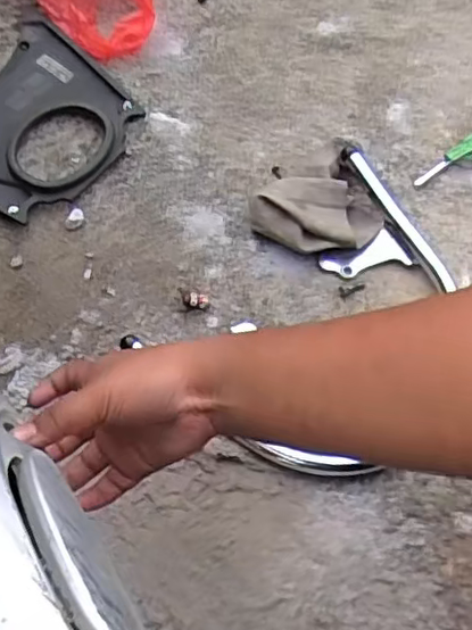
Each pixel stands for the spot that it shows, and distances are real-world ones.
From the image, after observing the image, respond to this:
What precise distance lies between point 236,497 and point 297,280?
0.250 m

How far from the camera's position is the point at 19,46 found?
88.8 centimetres

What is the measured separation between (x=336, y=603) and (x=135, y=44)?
0.698 m

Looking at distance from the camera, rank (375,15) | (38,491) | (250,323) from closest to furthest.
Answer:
(38,491), (250,323), (375,15)

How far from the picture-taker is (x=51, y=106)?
2.780ft

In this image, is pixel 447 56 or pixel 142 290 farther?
pixel 447 56

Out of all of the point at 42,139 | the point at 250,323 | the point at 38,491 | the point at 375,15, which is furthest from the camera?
the point at 375,15

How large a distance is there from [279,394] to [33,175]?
1.778 feet

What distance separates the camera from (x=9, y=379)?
0.735 m

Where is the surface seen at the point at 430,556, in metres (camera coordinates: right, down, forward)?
(0.191, 0.236, 0.697)

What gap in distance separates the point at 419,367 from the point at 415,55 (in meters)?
0.671

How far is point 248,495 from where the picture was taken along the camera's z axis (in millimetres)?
699

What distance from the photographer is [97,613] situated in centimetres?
32.5

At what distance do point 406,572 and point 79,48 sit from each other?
2.370ft

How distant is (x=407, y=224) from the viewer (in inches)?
31.87

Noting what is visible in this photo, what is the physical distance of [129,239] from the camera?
0.807 metres

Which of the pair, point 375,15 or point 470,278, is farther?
point 375,15

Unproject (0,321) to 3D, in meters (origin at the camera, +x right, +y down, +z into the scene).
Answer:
(-0.264, 0.006, 0.763)

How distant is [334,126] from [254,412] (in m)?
0.552

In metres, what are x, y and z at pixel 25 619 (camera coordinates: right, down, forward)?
(-0.093, 0.134, 0.309)

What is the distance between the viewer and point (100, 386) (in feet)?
1.433

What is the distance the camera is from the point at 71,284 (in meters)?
0.781

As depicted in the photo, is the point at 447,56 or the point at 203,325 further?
the point at 447,56
